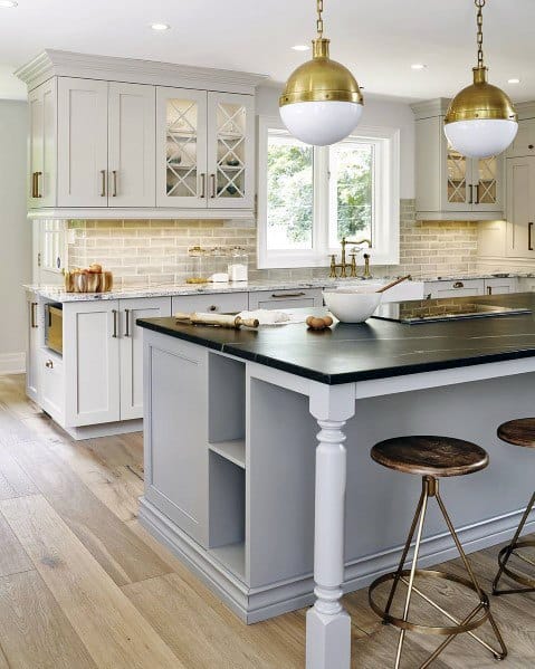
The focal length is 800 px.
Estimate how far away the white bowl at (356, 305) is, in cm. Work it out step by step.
Endpoints: (323, 299), (382, 295)
Real span ≈ 24.7 cm
Span in the image = sqrt((382 - 323)^2 + (299 - 295)^2) = 59 px
Distance = focal length * real span / span in the image = 800 * 24.7 / 59 = 334.9 cm
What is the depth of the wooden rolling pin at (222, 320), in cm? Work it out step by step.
Endpoints: (174, 317), (259, 323)
Real span ≈ 34.8 cm
Span in the image = sqrt((259 - 174)^2 + (323 - 317)^2) = 85 px
Distance = focal length * real span / span in the image = 800 * 34.8 / 85 = 327.5 cm
